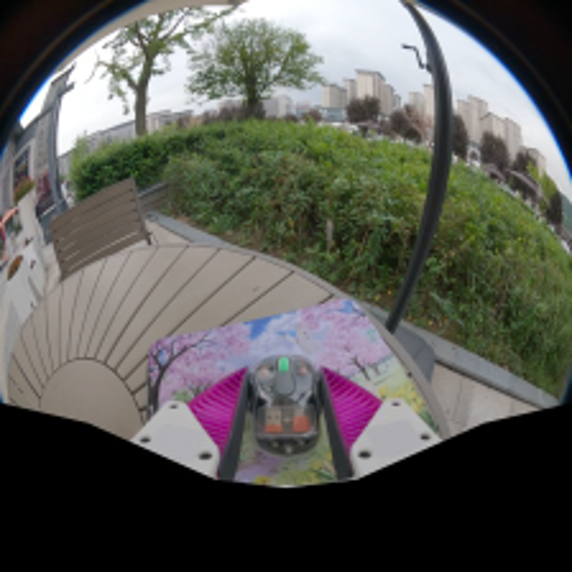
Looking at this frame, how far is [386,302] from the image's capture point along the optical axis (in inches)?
54.17

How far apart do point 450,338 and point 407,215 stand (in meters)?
0.81

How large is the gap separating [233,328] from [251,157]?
7.356 ft

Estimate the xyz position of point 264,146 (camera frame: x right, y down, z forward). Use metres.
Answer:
(-0.248, -1.559, 2.165)

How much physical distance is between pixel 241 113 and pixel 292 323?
661.7 centimetres

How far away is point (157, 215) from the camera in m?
2.50

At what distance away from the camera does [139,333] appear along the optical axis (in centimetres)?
24.5

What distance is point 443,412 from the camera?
15.8 centimetres

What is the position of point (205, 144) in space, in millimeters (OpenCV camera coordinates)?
(-1094, -1908, 2437)

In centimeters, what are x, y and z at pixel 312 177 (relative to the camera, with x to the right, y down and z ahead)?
(20.0, -81.4, 154.5)

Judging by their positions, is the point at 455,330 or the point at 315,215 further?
the point at 315,215

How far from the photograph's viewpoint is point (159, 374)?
7.94 inches

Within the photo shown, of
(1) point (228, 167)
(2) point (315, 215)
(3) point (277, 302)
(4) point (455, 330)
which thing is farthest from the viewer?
(1) point (228, 167)

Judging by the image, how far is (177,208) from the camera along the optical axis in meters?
2.40

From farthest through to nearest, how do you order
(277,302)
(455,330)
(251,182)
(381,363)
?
1. (251,182)
2. (455,330)
3. (277,302)
4. (381,363)

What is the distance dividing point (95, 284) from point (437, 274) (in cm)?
150.6

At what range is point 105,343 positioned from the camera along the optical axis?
22.4 cm

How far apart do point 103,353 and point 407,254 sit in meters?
1.46

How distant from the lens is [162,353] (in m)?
0.22

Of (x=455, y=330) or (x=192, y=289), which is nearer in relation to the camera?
(x=192, y=289)

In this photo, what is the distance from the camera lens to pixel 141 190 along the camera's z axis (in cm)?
260.4

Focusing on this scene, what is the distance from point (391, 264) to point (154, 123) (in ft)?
18.29

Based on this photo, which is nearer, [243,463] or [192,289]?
[243,463]
